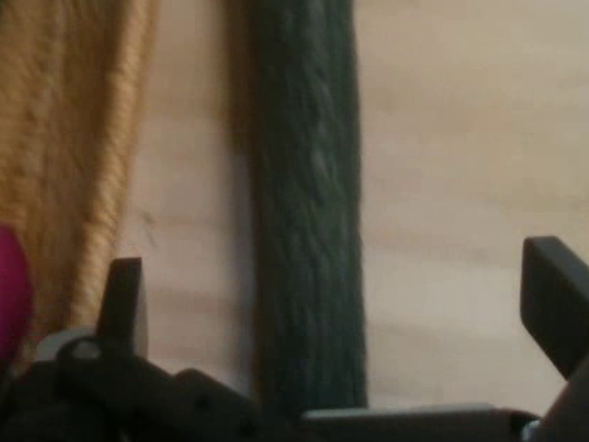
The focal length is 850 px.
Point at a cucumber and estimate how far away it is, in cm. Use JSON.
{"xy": [305, 112], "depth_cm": 29.7}
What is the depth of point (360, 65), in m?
0.322
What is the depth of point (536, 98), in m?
0.313
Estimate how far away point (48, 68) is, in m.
0.327
